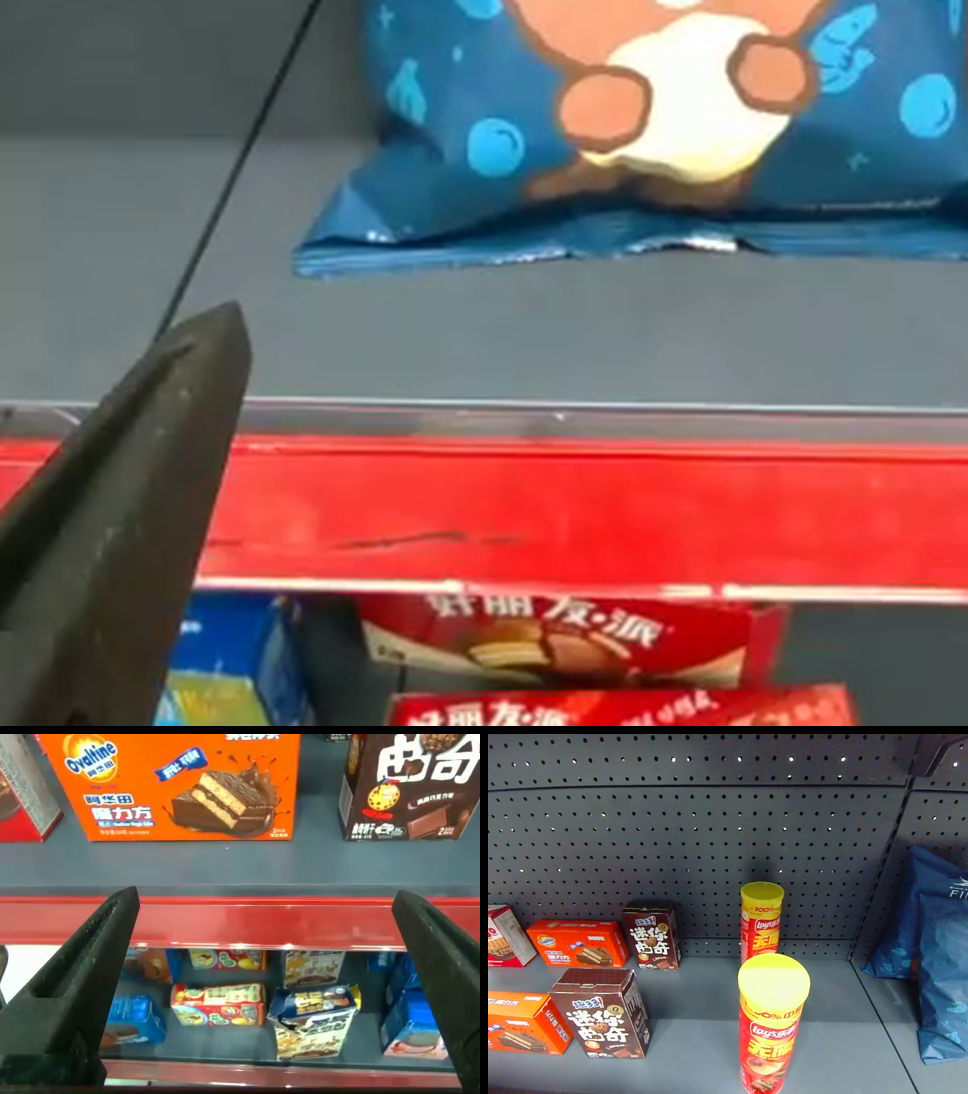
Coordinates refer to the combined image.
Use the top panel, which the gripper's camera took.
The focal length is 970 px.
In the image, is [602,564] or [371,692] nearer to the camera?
[602,564]

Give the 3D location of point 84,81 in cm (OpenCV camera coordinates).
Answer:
(-14.7, -10.4, 37.4)

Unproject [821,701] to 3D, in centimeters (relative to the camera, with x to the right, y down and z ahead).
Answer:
(17.6, 17.6, 48.9)

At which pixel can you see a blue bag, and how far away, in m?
(653,30), 0.240 m

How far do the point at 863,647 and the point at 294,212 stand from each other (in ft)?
1.469

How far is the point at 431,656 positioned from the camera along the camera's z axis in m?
0.589

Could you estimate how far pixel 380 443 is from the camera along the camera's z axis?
0.240 meters

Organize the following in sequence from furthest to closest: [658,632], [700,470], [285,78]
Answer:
[658,632] > [285,78] > [700,470]

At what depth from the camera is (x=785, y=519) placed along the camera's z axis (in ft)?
0.769

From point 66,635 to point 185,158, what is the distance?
0.278 meters

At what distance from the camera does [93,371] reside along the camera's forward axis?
263 mm

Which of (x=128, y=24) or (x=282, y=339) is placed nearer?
(x=282, y=339)

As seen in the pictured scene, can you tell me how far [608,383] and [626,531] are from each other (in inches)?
1.47

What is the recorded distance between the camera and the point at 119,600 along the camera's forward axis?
0.088m

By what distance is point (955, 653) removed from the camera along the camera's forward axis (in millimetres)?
563

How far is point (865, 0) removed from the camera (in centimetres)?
23.7

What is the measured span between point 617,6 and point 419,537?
0.142 m

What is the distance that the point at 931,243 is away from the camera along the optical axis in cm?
27.0
